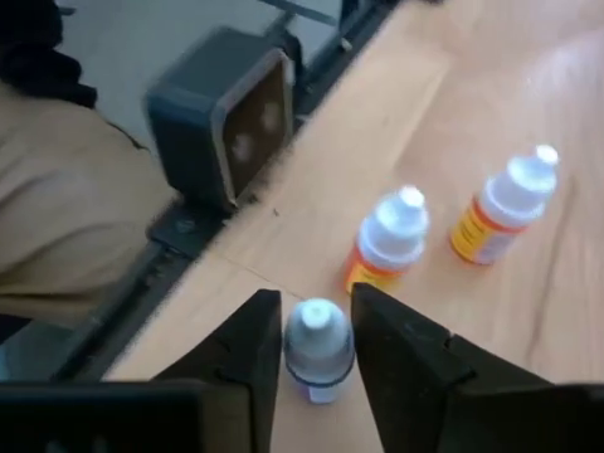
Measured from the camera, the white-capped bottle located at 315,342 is 3.8 in away.
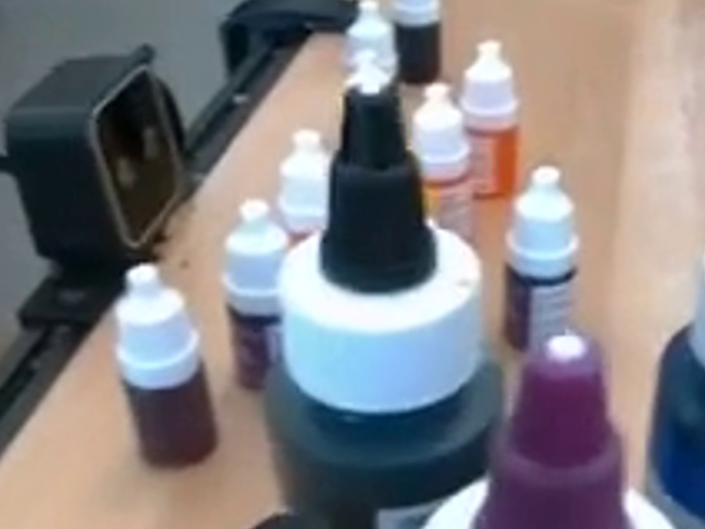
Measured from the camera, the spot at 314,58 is 18.1 in away.
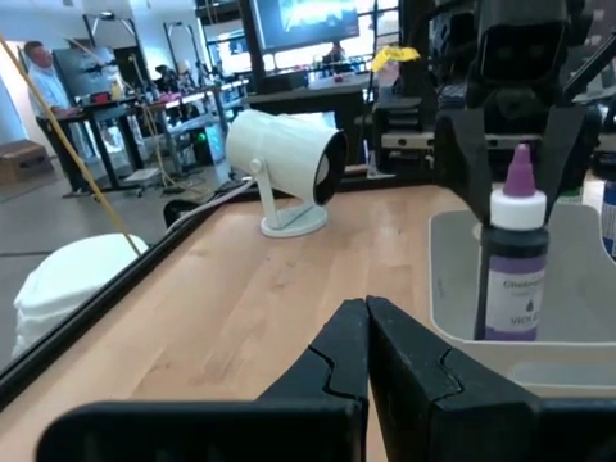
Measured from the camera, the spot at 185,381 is 14.4 in away.
